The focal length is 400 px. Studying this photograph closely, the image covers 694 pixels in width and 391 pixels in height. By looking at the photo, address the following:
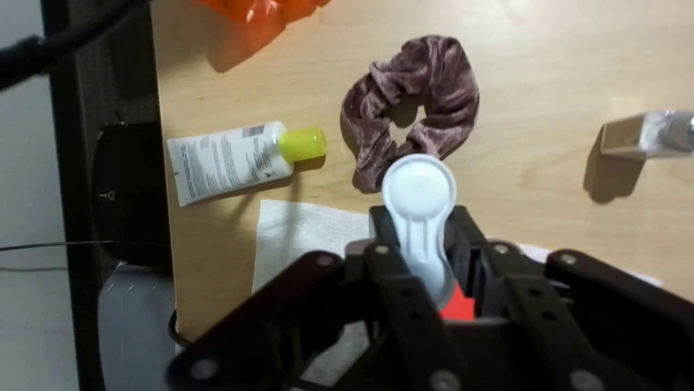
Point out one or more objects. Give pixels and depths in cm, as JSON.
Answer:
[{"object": "light wooden table", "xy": [542, 71], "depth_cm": 27.3}, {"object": "white tube", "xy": [225, 163], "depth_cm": 29.0}]

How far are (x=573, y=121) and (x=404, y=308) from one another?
24.1 centimetres

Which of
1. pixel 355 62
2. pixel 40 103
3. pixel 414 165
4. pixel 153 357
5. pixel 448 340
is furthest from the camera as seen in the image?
pixel 40 103

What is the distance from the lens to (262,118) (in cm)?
30.5

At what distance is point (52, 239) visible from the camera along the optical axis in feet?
3.443

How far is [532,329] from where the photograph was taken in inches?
3.40

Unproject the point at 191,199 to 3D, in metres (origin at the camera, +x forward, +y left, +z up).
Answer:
(0.309, 0.123, -0.002)

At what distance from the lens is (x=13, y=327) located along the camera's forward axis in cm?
93.7

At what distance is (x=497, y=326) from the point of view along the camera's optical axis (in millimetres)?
97

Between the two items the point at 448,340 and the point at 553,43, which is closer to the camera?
the point at 448,340

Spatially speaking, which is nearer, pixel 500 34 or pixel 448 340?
pixel 448 340

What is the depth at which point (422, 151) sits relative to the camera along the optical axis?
260 millimetres

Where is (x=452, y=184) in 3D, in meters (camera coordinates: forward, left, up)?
(0.165, -0.043, 0.005)

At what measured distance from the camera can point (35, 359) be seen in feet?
3.242

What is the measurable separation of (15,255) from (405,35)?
3.610 feet

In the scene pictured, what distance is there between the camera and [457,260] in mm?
158

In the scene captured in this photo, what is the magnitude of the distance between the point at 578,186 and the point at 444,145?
0.098 metres

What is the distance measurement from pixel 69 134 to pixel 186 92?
1032mm
